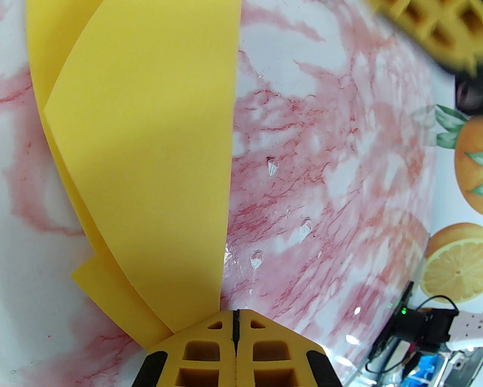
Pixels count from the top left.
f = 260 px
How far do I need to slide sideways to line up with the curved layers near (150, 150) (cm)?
left: 1.6 cm

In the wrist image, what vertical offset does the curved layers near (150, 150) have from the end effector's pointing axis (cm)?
up: 6.4 cm

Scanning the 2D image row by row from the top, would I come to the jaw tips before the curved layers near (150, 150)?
no

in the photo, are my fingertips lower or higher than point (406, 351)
higher

